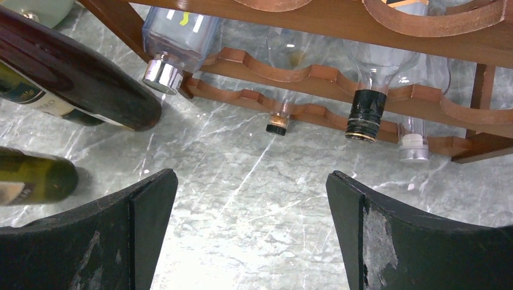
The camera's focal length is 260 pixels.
Input: Camera view: the silver cap seen at (163, 78) left or right of the gripper? Tell me briefly.
Output: It's left for the silver cap seen at (163, 78).
Input: Do I correct left or right to get aligned with the black cap seen at (273, 129)? Tell me briefly.
Output: Hmm, right.
Input: Is the gripper currently to the right of the likeliest wine bottle seen at (55, 61), so that it must move left?
Output: yes
